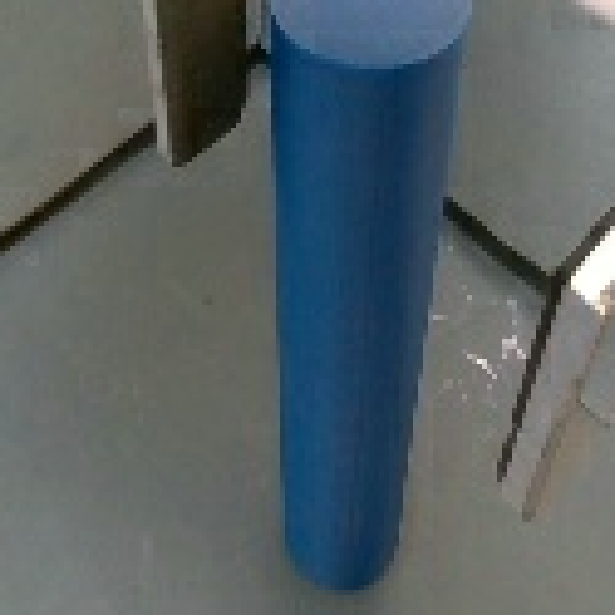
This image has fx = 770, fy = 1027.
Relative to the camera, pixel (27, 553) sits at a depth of 258 mm.
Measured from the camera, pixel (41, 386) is 296 mm away.
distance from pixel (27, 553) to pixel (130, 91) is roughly 176 mm
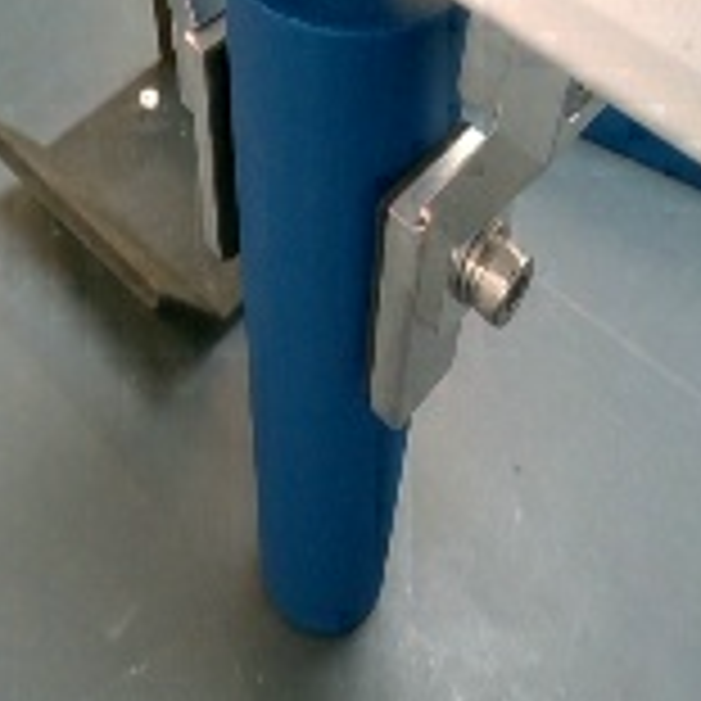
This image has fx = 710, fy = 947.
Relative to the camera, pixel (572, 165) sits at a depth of 328 mm.
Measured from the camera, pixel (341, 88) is 114 mm away.
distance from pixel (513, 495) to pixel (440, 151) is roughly 137 mm
